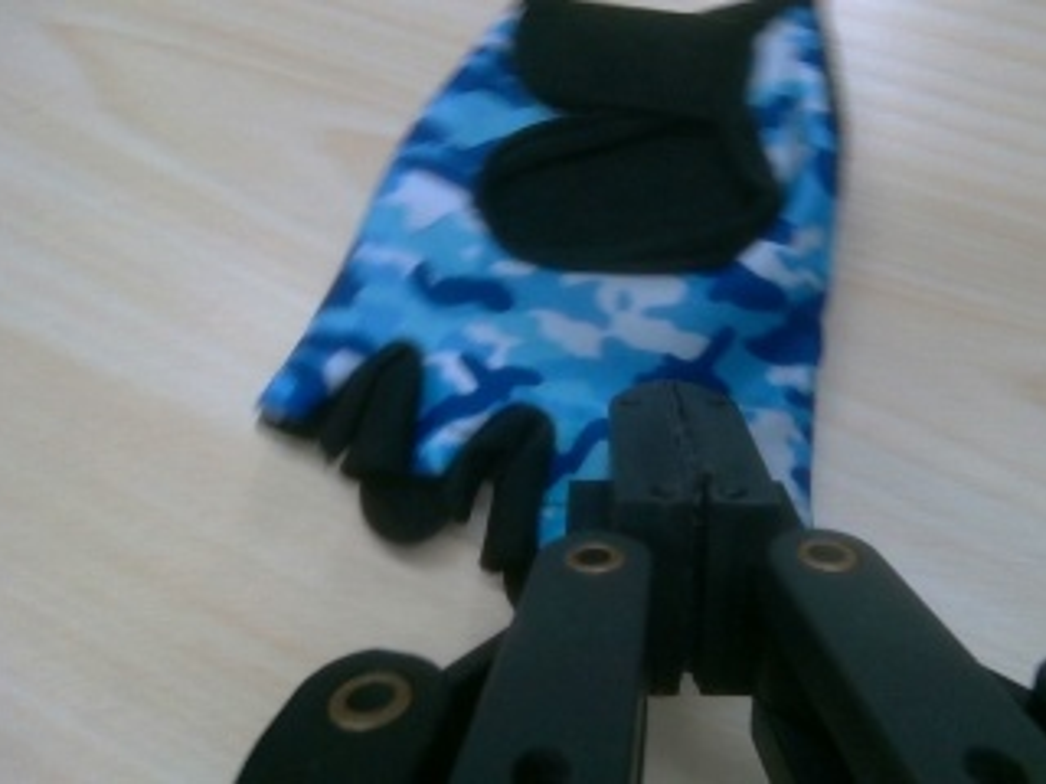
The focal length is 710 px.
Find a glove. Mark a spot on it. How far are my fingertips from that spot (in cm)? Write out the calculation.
Where the fingertips would meet: at (656, 433), depth ~ 11.2 cm
Glove: at (590, 253), depth ~ 11.9 cm
Forward = object depth - fingertip depth = 11.9 - 11.2 = 0.7 cm
Right of the fingertips ~ -1.0 cm
Down from the fingertips ~ -3.0 cm
Distance = sqrt(forward**2 + right**2 + down**2) = sqrt(0.7**2 + (-1.0)**2 + (-3.0)**2) = 3.2 cm
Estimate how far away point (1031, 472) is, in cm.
11.8
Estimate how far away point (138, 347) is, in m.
0.138
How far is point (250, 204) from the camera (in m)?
0.150
